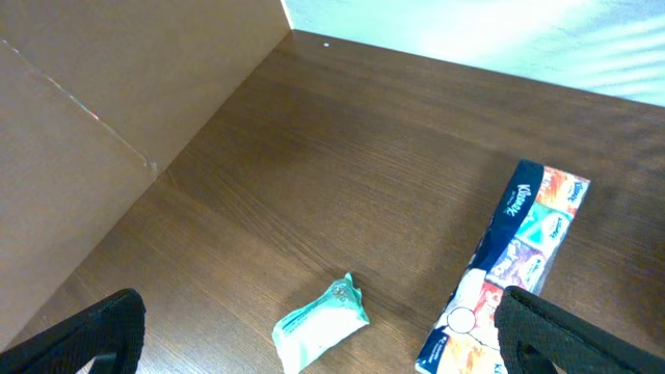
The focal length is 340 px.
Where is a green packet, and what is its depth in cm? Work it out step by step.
Pixel: (317, 325)
Opposite edges: (278, 352), (361, 295)
Size in the image = √((361 − 278)² + (352 − 295)²) = 101 px
Actual size ≈ 11.3 cm
Distance from the camera = focal length × actual size / size in the image = 340 × 11.3 / 101 = 38.0 cm
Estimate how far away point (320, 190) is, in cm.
51.1
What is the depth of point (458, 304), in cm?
33.5
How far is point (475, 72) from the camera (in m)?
0.558
